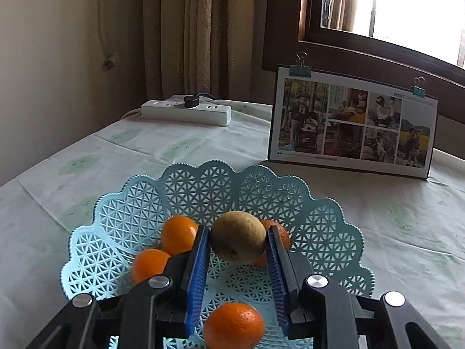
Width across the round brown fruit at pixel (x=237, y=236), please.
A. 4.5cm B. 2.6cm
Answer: B.
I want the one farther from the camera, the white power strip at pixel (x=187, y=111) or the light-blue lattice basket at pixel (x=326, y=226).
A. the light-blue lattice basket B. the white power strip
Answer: B.
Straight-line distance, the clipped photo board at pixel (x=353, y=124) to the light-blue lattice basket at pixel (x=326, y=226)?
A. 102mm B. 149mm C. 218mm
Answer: C.
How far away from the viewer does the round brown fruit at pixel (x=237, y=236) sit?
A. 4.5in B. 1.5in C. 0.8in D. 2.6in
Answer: A.
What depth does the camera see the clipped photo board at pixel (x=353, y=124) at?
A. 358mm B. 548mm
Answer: A.
